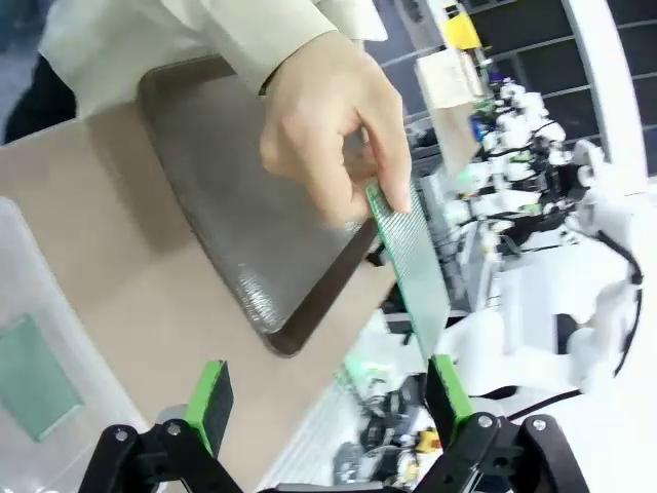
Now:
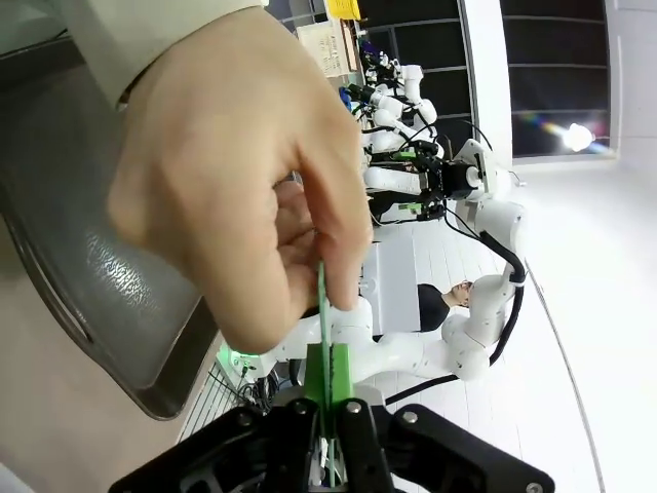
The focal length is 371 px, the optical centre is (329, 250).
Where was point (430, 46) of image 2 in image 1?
[553, 69]
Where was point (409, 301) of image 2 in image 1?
[546, 328]
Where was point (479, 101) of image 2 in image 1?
[608, 120]
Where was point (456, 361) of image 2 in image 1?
[581, 374]
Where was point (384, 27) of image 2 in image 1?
[506, 53]
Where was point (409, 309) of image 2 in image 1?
[545, 337]
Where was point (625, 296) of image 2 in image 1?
out of view
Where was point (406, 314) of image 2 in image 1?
[542, 342]
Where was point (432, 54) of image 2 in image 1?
[556, 78]
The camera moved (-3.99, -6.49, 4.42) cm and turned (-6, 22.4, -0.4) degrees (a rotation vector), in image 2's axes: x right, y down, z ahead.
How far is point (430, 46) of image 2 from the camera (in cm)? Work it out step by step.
Match in image 1: (553, 69)
Lens distortion: too large to triangulate
Depth by eye ≈ 451.0 cm
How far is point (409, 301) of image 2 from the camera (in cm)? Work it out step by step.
Match in image 1: (546, 328)
Lens distortion: too large to triangulate
Depth by eye ≈ 218.7 cm
